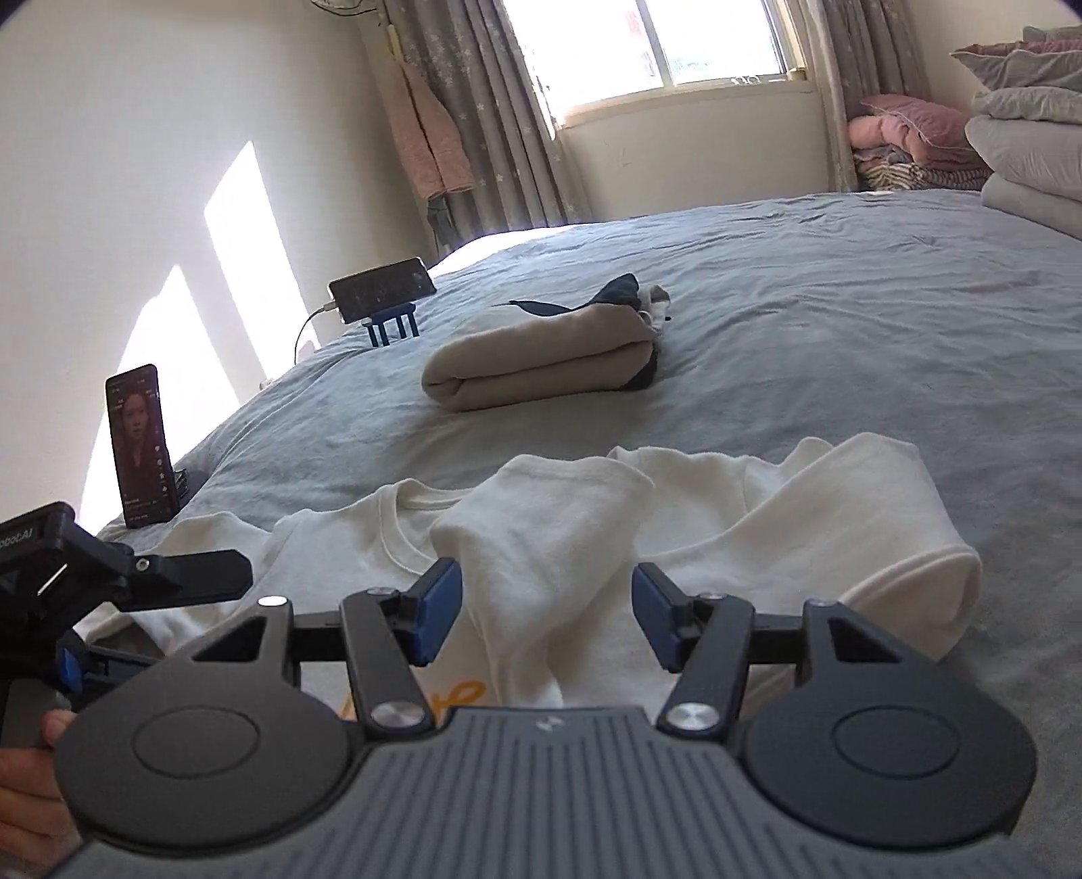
Looking at the beige garment seen at (508,355), how wide is it (inches)?
2.5

Compare the depth of the beige garment seen at (508,355) and the phone seen at (362,294); which is closer to the camera?
beige garment

How far off is the beige garment seen at (508,355) from the phone seen at (362,294) (inches)?
17.3

